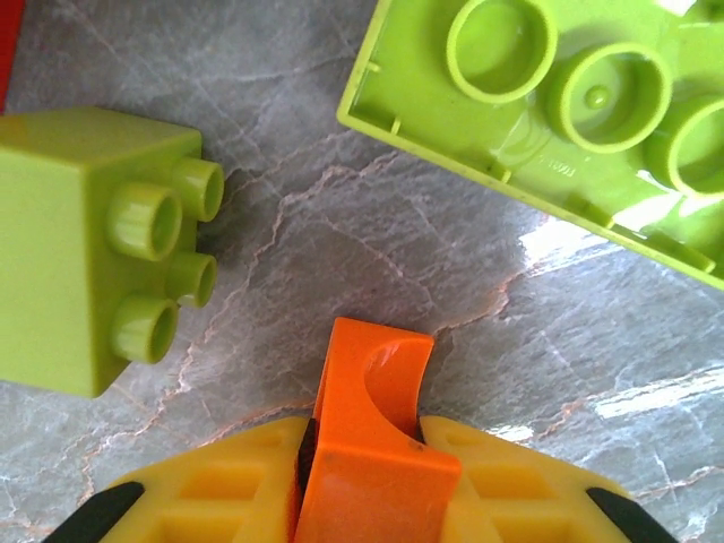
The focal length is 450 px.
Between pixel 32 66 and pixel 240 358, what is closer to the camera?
pixel 32 66

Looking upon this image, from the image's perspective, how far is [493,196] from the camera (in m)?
0.074

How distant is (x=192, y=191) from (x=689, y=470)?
11.4cm

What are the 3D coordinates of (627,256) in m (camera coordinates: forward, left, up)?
(0.076, -0.047, 0.003)

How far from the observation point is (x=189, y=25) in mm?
67

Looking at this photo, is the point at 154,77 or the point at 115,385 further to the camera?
the point at 115,385

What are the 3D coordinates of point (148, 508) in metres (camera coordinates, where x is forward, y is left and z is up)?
(0.057, 0.027, -0.030)

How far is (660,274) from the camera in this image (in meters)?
0.077

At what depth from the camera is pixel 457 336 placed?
0.086 metres

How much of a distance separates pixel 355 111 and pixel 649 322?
66mm

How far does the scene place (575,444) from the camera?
0.310ft

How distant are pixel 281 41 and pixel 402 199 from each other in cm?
3.1

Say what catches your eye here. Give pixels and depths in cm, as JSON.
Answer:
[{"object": "orange brick", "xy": [368, 453], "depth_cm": 5.8}, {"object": "big green brick", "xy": [543, 125], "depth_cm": 6.0}]

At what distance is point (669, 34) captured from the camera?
0.177ft

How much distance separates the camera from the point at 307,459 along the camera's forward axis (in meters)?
0.074

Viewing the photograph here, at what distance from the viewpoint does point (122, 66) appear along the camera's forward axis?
0.070 meters

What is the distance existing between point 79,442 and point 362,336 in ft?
0.257
